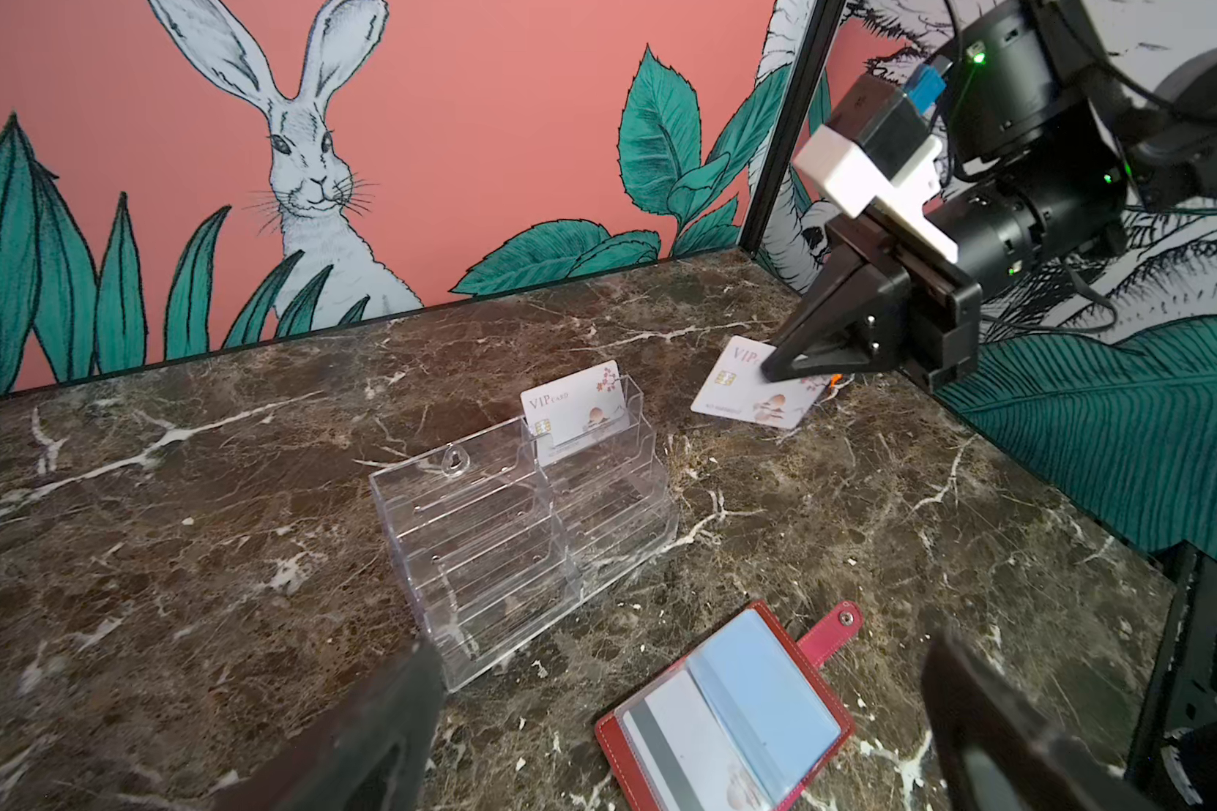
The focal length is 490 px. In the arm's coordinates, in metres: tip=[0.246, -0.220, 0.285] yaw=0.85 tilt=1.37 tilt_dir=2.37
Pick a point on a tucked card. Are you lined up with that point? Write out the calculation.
Tucked card: pixel (694, 763)
Going straight down, the gripper lands: below the picture
Gap right in the picture ~ 0.070 m
Gap up in the picture ~ 0.060 m
Picture right, in the arm's axes = (cos(yaw), sin(yaw)) = (cos(0.85), sin(0.85)) = (0.660, 0.751)
Picture up, in the arm's axes = (-sin(yaw), cos(yaw)) = (-0.751, 0.660)
Move = gap right * picture right + gap up * picture up = 0.070 * (0.660, 0.751) + 0.060 * (-0.751, 0.660) = (0.001, 0.092) m
Goal = tip + move = (0.246, -0.220) + (0.001, 0.092) = (0.247, -0.128) m
Length of the move = sqrt(0.001**2 + 0.092**2) = 0.092 m
Lined up (within 0.02 m)? 0.092 >= 0.02, so no
